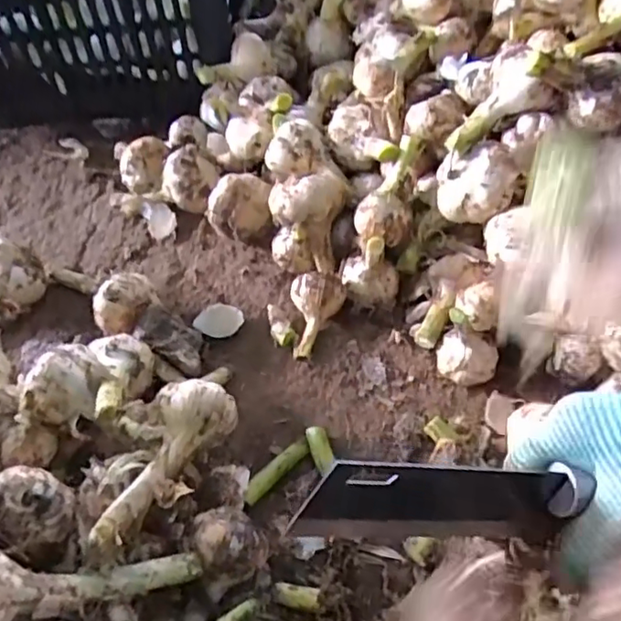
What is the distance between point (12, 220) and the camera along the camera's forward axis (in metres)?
0.642

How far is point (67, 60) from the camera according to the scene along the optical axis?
25.97 inches

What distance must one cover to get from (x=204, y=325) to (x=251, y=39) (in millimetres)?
312

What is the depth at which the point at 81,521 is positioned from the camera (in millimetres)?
374

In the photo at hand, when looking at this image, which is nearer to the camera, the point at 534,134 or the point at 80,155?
the point at 534,134

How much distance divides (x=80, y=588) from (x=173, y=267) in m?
0.316

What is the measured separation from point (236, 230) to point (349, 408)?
199 millimetres

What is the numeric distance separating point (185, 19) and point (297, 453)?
0.459 m

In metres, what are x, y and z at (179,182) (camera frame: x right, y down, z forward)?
(-0.126, -0.123, 0.585)

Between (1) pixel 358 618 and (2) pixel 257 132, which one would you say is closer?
(1) pixel 358 618

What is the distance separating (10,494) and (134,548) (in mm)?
83

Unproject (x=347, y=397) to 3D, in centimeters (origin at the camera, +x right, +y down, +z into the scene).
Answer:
(3.0, 7.1, 49.3)

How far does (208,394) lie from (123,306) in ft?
0.421

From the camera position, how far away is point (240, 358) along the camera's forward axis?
522 millimetres

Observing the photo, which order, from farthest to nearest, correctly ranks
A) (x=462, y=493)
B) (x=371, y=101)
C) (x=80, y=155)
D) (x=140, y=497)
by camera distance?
(x=80, y=155) > (x=371, y=101) > (x=140, y=497) > (x=462, y=493)

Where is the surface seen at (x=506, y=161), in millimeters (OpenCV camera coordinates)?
(145, -111, 451)

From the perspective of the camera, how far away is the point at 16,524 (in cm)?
35.4

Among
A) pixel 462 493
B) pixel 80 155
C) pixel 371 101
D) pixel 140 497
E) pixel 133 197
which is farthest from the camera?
pixel 80 155

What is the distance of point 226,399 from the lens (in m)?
0.433

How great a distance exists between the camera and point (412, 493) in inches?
10.44

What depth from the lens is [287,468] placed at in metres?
0.451

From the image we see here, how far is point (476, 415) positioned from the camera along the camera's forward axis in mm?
481
